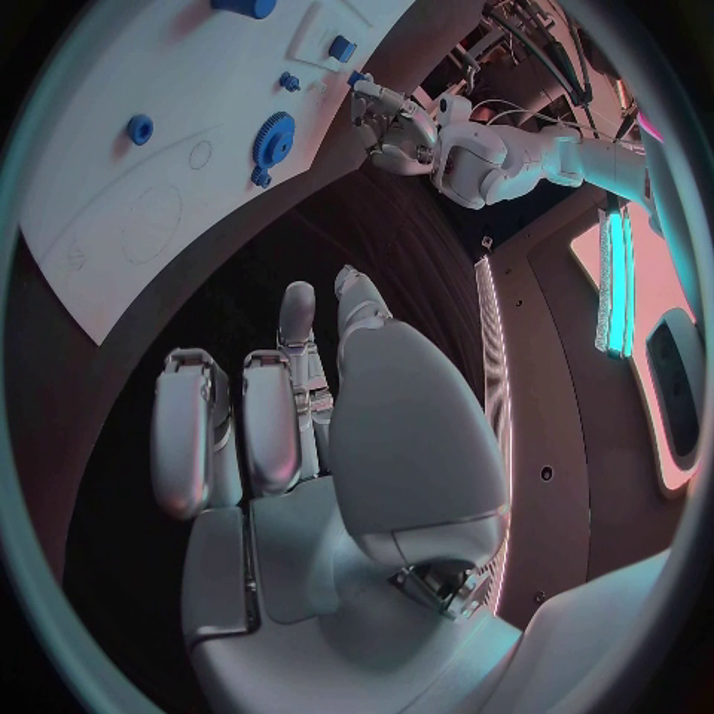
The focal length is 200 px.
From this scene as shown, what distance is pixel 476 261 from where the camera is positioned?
8.624 feet

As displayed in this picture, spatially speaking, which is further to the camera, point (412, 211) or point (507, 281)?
point (507, 281)

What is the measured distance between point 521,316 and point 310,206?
2.039m

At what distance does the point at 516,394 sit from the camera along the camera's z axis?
1239 millimetres

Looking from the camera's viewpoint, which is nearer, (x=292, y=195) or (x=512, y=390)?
(x=292, y=195)

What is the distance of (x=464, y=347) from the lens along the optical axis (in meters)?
1.305

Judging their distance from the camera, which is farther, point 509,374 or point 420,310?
point 509,374

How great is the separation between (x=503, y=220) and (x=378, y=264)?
9.148ft

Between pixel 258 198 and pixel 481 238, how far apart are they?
327.4cm

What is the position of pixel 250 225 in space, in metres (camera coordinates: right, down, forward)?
(-0.177, -0.183, 0.296)

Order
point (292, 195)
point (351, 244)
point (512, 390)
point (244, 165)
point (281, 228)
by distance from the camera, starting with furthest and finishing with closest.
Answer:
point (512, 390)
point (351, 244)
point (281, 228)
point (292, 195)
point (244, 165)

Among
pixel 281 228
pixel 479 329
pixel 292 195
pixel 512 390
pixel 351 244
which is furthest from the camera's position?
pixel 479 329

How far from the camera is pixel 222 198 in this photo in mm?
176

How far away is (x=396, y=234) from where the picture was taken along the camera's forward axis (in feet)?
3.801

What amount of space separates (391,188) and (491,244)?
2110 mm

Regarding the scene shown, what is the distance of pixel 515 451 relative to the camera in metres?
1.029

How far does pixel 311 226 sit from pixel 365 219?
39.9 cm

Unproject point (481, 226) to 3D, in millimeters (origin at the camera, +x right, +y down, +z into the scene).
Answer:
(1925, -1539, 2385)

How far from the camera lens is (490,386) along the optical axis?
1387mm

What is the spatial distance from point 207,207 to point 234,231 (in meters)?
0.105

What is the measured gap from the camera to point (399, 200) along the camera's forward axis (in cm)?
142.2

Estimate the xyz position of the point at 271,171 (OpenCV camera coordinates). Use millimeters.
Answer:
(-114, -211, 227)

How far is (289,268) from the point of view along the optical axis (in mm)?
594
